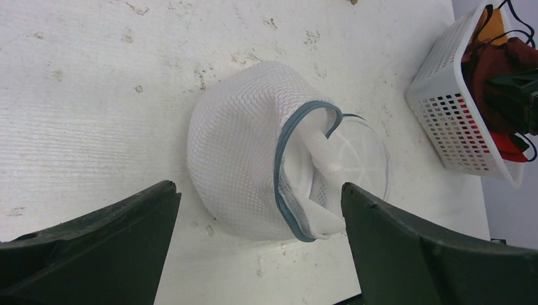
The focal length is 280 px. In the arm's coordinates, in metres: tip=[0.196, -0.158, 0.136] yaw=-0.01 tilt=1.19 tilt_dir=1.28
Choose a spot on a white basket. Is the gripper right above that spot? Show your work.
White basket: at (439, 101)
Spot straight below the gripper: (198, 195)
Offset right in the image ≈ 0.383 m
Offset up in the image ≈ 0.168 m
Image right, in the arm's axes = (cos(yaw), sin(yaw)) = (cos(-0.01), sin(-0.01)) = (1.000, -0.010)
Image up, in the arm's axes = (-sin(yaw), cos(yaw)) = (0.010, 1.000)
Move = offset right × image right + offset up × image up = 0.383 × (1.000, -0.010) + 0.168 × (0.010, 1.000) = (0.385, 0.164) m
Target = tip + move = (0.196, -0.158) + (0.385, 0.164) = (0.581, 0.006) m
Distance to move = √(0.385² + 0.164²) = 0.418 m
Lined up (within 0.02 m)? 0.418 ≥ 0.02, so no
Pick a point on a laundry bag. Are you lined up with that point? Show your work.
Laundry bag: at (277, 180)
Spot straight below the gripper: (198, 195)
Offset right in the image ≈ 0.012 m
Offset up in the image ≈ 0.004 m
Image right, in the arm's axes = (cos(yaw), sin(yaw)) = (cos(-0.01), sin(-0.01)) = (1.000, -0.010)
Image up, in the arm's axes = (-sin(yaw), cos(yaw)) = (0.010, 1.000)
Move = offset right × image right + offset up × image up = 0.012 × (1.000, -0.010) + 0.004 × (0.010, 1.000) = (0.012, 0.004) m
Target = tip + move = (0.196, -0.158) + (0.012, 0.004) = (0.208, -0.154) m
Distance to move = √(0.012² + 0.004²) = 0.013 m
Lined up (within 0.02 m)? 0.013 < 0.02, so yes
